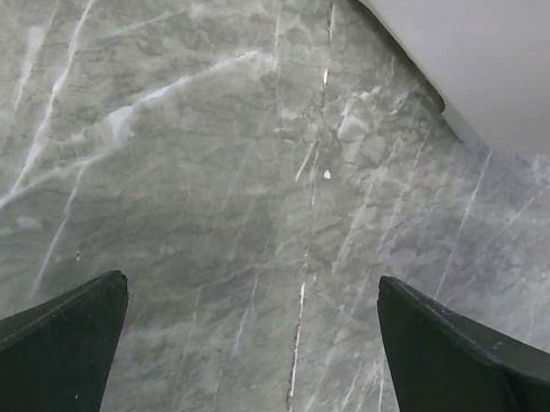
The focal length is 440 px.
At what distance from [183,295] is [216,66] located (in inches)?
4.48

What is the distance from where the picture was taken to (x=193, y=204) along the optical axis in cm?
21.4

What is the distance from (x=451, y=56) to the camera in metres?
0.242

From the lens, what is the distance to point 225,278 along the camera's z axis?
226 millimetres

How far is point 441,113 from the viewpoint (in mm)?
313

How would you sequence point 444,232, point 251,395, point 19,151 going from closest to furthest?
1. point 19,151
2. point 251,395
3. point 444,232

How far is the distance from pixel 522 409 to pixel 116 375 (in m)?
0.180

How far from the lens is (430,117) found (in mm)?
309

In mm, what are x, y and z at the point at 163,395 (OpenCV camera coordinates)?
(-56, 94, 210)

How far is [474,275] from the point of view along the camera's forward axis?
1.160ft

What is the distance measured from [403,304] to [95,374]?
89mm

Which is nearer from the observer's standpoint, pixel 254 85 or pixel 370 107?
pixel 254 85

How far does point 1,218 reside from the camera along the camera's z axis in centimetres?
16.9

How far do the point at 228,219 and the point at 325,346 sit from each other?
10.7 centimetres

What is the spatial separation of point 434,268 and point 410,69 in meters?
0.143

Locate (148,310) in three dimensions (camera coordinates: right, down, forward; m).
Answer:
(-0.060, 0.050, 0.204)

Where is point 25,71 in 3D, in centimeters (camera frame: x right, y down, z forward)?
(-9.8, -5.3, 17.1)

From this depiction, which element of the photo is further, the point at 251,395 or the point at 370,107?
the point at 370,107

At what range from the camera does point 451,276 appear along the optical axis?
33.5 centimetres

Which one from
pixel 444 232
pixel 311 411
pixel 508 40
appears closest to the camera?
pixel 508 40

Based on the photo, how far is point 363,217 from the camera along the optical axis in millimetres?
279

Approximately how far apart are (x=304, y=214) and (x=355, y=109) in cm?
7.3

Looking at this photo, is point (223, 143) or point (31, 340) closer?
point (31, 340)
